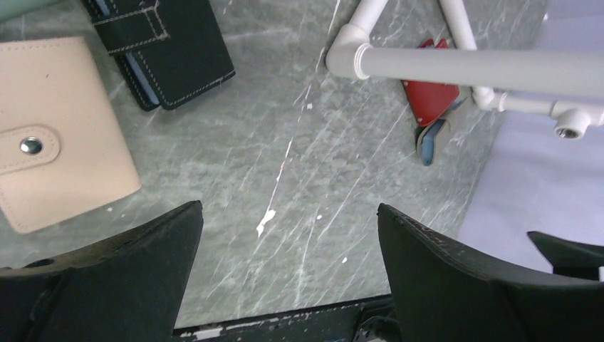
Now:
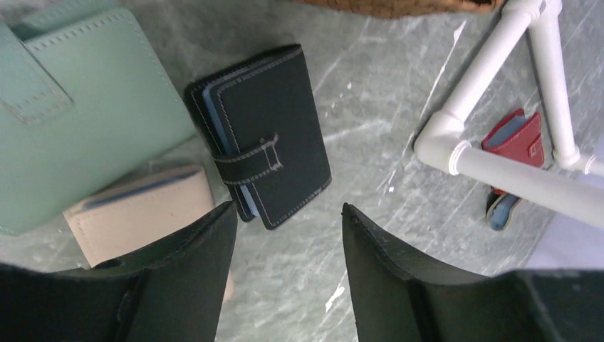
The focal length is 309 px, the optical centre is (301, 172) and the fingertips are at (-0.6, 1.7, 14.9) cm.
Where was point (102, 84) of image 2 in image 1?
out of view
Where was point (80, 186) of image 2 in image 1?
out of view
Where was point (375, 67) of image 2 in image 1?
out of view
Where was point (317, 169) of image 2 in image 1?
[215, 55]
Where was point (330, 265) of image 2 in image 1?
[254, 182]
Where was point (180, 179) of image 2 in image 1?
[52, 38]
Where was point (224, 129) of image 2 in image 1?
out of view
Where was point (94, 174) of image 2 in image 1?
out of view
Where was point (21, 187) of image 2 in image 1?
out of view
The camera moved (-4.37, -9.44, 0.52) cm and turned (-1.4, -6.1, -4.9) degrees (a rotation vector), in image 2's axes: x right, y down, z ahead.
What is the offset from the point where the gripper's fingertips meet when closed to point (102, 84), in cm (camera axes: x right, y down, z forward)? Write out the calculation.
In image 1: out of view, so can't triangulate
Estimated depth ≈ 13.8 cm
Right of the camera = (x - centre x) × depth / focal length = (102 - 301) × 13.8 / 309 = -8.9 cm
Down from the camera = (y - centre y) × depth / focal length = (84 - 172) × 13.8 / 309 = -3.9 cm
From the fingertips = (right, down, depth) - fingertips = (-8.9, -3.9, 13.8) - (-0.6, 1.7, 14.9) = (-8.3, -5.6, -1.1) cm
Between the fingers? no
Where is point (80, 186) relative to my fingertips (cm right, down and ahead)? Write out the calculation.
In image 1: out of view, so can't triangulate
Estimated depth ≈ 15.3 cm
Right of the camera ≈ -11.1 cm
Down from the camera ≈ 0.7 cm
From the fingertips = (right, down, depth) - fingertips = (-11.1, 0.7, 15.3) - (-0.6, 1.7, 14.9) = (-10.5, -1.0, 0.4) cm
Between the fingers? no
